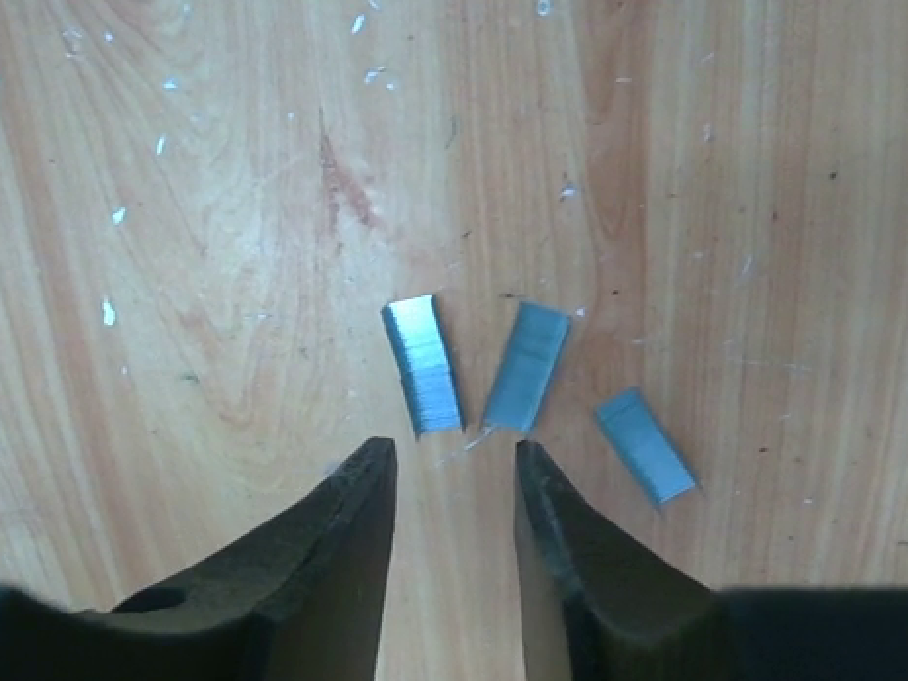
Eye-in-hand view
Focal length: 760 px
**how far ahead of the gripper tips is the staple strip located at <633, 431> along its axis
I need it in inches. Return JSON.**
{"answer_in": 1.2}

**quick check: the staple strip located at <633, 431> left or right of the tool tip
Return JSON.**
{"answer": "right"}

